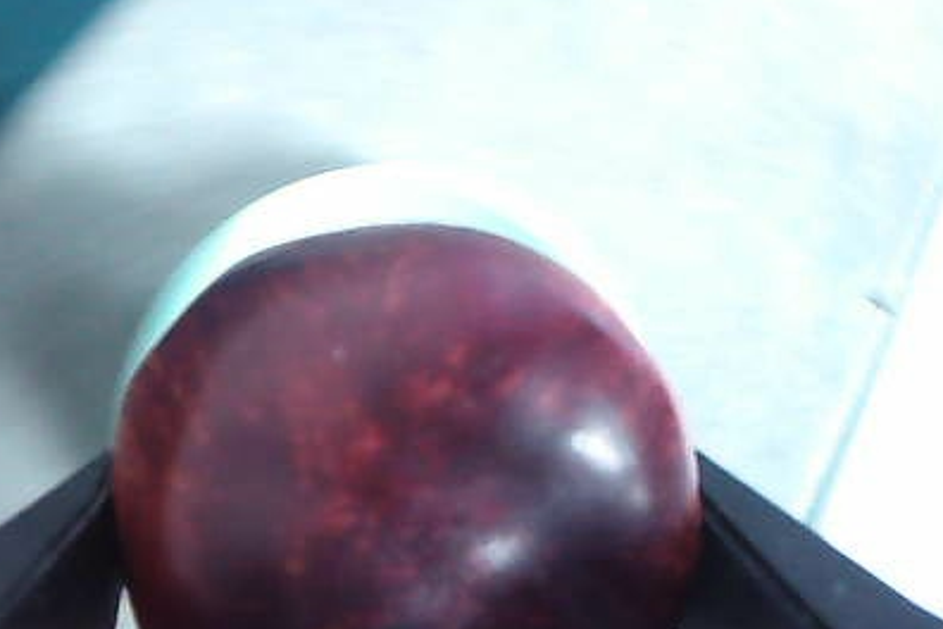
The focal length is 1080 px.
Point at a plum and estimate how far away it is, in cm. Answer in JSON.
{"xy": [408, 503], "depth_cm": 9.2}
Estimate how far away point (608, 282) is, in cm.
33.4
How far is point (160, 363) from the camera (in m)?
0.108
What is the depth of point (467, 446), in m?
0.094
